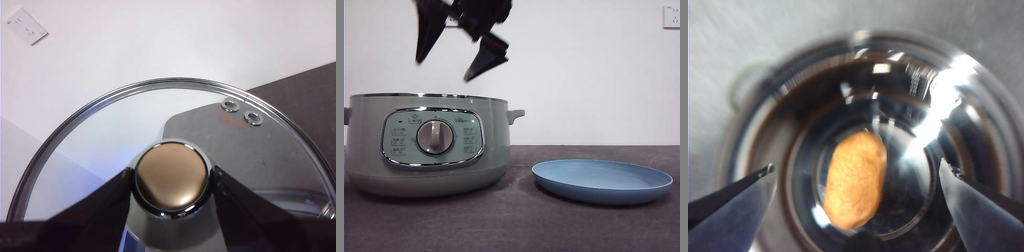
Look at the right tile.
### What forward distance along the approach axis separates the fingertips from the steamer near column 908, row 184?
11 centimeters.

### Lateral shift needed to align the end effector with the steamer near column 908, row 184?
Right: 6 centimeters.

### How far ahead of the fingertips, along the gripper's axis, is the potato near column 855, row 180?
5 centimeters.

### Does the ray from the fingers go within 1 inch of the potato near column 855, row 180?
No.

